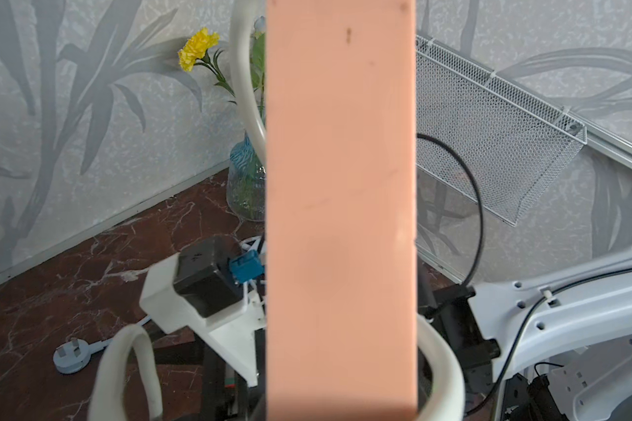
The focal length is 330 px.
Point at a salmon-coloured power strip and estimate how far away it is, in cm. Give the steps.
Position in the image: (339, 22)
Edges: (266, 224), (415, 224)
Span in the image = 415 - 266 = 149 px
Actual span ≈ 3.0 cm
Depth = focal length · actual span / span in the image = 330 · 3.0 / 149 = 6.6 cm
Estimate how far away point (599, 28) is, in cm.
53.0
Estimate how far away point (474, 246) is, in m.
0.81
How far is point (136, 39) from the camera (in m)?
0.50
